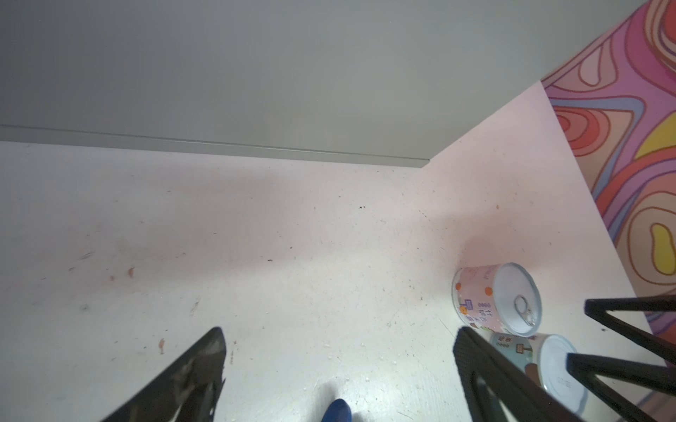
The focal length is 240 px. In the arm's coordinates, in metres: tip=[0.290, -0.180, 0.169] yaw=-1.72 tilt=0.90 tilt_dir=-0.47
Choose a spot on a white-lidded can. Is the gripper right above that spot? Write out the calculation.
White-lidded can: at (538, 353)
Spot straight below the gripper: (277, 320)
Gap right in the image ≈ 0.275 m
Gap up in the image ≈ -0.036 m
Image right, in the arm's axes = (cos(yaw), sin(yaw)) = (cos(-1.72), sin(-1.72)) = (-0.149, -0.989)
Image up, in the arm's axes = (-sin(yaw), cos(yaw)) = (0.989, -0.149)
Move = gap right · image right + gap up · image up = 0.275 · (-0.149, -0.989) + (-0.036) · (0.989, -0.149) = (-0.077, -0.267) m
New position = tip + move = (0.290, -0.180) + (-0.077, -0.267) = (0.213, -0.447) m
Distance to move = √((-0.077)² + (-0.267)²) = 0.278 m
Lined up (within 0.02 m)? 0.278 ≥ 0.02, so no
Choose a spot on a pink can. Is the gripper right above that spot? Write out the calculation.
Pink can: at (496, 295)
Spot straight below the gripper: (277, 320)
Gap right in the image ≈ 0.225 m
Gap up in the image ≈ 0.021 m
Image right, in the arm's axes = (cos(yaw), sin(yaw)) = (cos(-1.72), sin(-1.72)) = (-0.149, -0.989)
Image up, in the arm's axes = (-sin(yaw), cos(yaw)) = (0.989, -0.149)
Move = gap right · image right + gap up · image up = 0.225 · (-0.149, -0.989) + 0.021 · (0.989, -0.149) = (-0.013, -0.226) m
New position = tip + move = (0.290, -0.180) + (-0.013, -0.226) = (0.277, -0.406) m
Distance to move = √((-0.013)² + (-0.226)²) = 0.226 m
Lined up (within 0.02 m)? 0.226 ≥ 0.02, so no
